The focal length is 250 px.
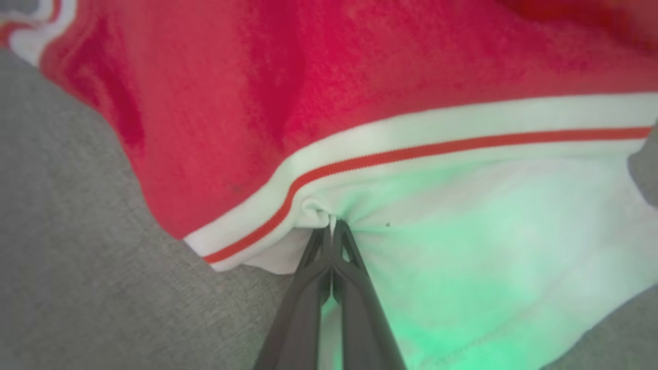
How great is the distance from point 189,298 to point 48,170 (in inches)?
2.63

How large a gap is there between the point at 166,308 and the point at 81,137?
66mm

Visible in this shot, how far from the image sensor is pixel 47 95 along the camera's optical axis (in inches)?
3.34

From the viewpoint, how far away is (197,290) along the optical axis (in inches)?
3.42

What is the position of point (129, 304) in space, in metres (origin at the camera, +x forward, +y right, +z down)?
(0.083, -0.067, 0.033)

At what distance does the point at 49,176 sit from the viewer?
0.276 ft

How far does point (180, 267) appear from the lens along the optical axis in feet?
0.28

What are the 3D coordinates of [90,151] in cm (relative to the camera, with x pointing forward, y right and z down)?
(8.4, -8.2, -1.8)

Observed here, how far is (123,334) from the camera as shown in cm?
8.3

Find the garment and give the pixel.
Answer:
[309, 67]

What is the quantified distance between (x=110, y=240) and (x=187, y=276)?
28mm

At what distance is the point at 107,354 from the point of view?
83 millimetres

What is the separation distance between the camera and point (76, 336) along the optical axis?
83 mm

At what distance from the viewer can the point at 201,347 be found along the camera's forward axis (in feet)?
0.28
